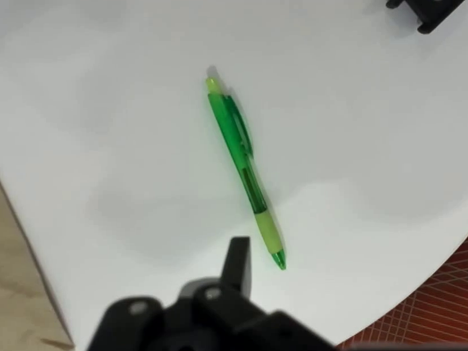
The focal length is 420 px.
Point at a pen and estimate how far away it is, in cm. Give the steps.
Pixel: (244, 168)
Opposite edges: (209, 68), (286, 263)
Span in the image = sqrt((286 - 209)**2 + (263 - 68)**2) = 210 px
True span ~ 13.9 cm
Distance = focal length * true span / span in the image = 420 * 13.9 / 210 = 27.8 cm
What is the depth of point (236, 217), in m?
0.283
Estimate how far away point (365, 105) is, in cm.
25.7
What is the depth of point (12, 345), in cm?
30.9
